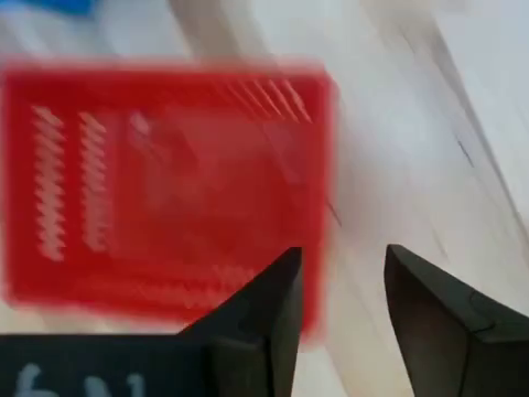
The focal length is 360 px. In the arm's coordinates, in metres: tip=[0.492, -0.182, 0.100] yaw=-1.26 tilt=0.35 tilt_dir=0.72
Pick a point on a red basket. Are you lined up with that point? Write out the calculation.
Red basket: pixel (165, 182)
Going straight down, the gripper lands at: (348, 226)
Error right in the image ≈ -0.109 m
Error up in the image ≈ 0.024 m
Image right, in the arm's axes = (cos(yaw), sin(yaw)) = (cos(-1.26), sin(-1.26)) = (0.306, -0.952)
Image up, in the arm's axes = (-sin(yaw), cos(yaw)) = (0.952, 0.306)
Move = error right * image right + error up * image up = -0.109 * (0.306, -0.952) + 0.024 * (0.952, 0.306) = (-0.011, 0.111) m
Goal = tip + move = (0.492, -0.182) + (-0.011, 0.111) = (0.481, -0.071) m
Length of the move = sqrt((-0.011)^2 + 0.111^2) = 0.112 m
Lined up (within 0.02 m)? 0.112 >= 0.02, so no
